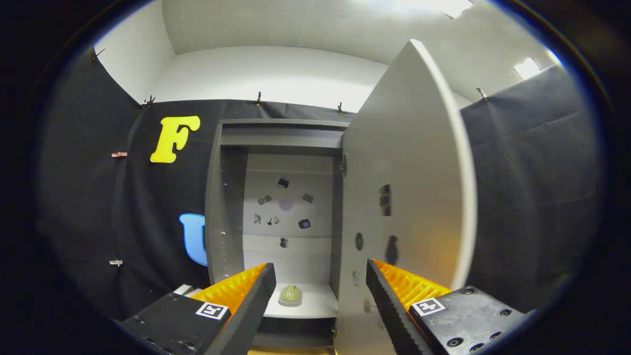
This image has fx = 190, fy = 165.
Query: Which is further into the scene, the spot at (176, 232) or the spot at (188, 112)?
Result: spot at (188, 112)
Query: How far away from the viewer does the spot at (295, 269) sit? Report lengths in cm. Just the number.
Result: 66.6
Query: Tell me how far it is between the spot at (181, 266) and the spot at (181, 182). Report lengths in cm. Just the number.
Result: 44.6
